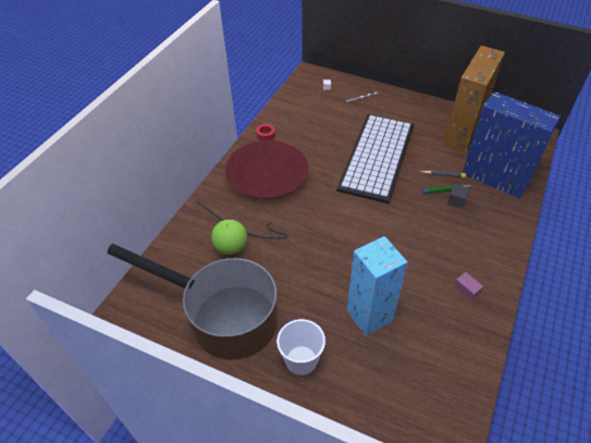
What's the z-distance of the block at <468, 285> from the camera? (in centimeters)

Looking through the camera, the block at <468, 285> is about 103.9 centimetres away.

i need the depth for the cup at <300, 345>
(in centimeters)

By my estimate, the cup at <300, 345> is 97.6 centimetres from the camera.

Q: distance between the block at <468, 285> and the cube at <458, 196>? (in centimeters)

The block at <468, 285> and the cube at <458, 196> are 24.1 centimetres apart.

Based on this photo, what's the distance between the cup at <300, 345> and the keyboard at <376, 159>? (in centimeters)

distance from the cup at <300, 345> to the keyboard at <376, 159> is roughly 54.7 centimetres

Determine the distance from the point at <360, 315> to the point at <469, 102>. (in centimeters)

The Euclidean distance from the point at <360, 315> to the point at <469, 102> measures 60.5 centimetres.

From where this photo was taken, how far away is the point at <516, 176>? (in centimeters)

In camera coordinates, the point at <516, 176> has a depth of 119.4 centimetres.

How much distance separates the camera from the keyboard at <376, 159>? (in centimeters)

The camera depth at the keyboard at <376, 159> is 130.6 centimetres.

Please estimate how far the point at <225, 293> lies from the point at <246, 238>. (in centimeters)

The point at <246, 238> lies at a distance from the point at <225, 293> of about 12.7 centimetres.

